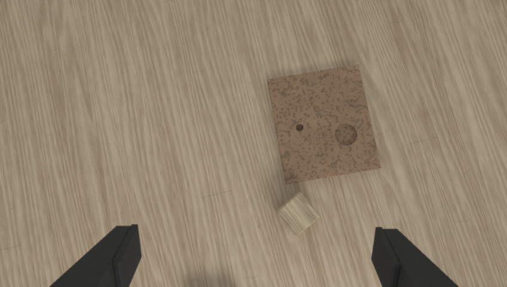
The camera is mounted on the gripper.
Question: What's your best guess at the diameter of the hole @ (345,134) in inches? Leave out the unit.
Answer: 1

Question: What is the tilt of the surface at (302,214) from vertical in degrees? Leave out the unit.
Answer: 90

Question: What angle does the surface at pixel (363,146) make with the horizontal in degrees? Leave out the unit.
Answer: 0

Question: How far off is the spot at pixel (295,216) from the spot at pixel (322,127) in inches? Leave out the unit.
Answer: 5

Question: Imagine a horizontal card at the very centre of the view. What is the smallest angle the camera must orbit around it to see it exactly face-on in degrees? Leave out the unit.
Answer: 9

